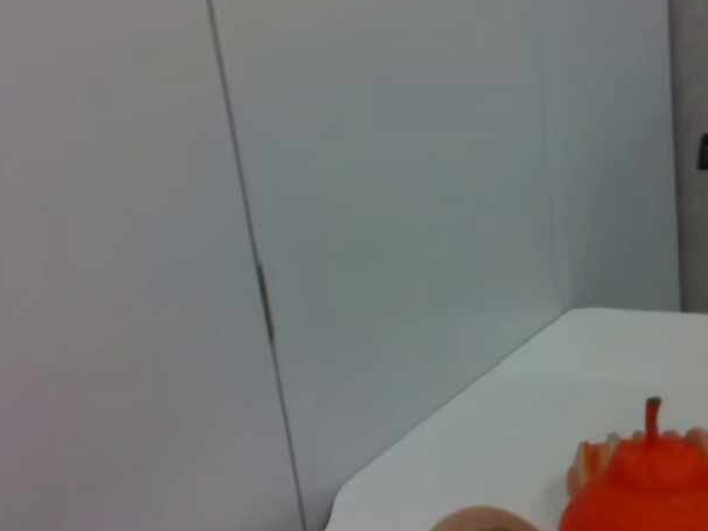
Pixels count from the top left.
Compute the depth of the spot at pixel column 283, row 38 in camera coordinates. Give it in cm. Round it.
Around 37 centimetres
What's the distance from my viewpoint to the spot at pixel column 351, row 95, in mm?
Around 413 millimetres
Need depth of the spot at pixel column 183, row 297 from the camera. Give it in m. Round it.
Around 0.34 metres
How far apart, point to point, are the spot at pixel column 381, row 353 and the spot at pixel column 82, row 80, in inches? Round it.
Around 10 inches
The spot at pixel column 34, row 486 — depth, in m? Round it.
Around 0.30 metres
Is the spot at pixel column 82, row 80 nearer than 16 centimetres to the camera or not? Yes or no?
No
